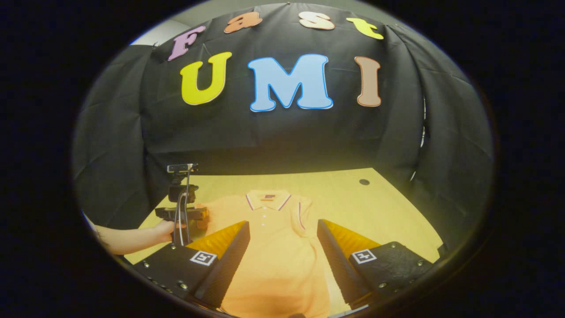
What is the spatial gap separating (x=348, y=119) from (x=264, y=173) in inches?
20.01

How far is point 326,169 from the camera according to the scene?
70.9cm

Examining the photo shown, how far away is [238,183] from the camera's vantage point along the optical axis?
0.639m

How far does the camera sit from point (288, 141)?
0.626 meters

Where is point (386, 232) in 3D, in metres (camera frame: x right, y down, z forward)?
(0.330, 0.248, 0.302)

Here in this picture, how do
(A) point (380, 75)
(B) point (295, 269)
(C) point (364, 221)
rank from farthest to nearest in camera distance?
(A) point (380, 75)
(C) point (364, 221)
(B) point (295, 269)

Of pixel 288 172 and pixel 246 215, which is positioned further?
pixel 288 172

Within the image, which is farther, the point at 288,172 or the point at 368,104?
the point at 288,172

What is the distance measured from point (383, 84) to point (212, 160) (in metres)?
0.990

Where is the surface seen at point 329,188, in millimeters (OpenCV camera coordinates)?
(200, 122, 573)

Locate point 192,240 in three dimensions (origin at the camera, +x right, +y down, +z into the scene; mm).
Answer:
(-278, 268, 304)

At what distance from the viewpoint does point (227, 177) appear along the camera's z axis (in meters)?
0.691

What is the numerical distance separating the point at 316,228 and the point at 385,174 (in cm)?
58.8

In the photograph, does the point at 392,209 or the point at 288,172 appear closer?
the point at 392,209

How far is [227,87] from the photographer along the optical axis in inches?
20.09

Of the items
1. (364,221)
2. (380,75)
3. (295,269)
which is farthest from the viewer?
(380,75)

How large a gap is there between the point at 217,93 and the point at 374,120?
29.57 inches

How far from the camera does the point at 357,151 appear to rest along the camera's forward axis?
25.65 inches

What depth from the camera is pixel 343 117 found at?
1.841ft

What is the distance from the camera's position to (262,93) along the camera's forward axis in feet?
1.715

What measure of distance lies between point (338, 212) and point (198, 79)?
0.891 metres

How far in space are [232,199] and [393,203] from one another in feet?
2.124

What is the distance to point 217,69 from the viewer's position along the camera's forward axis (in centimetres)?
45.7
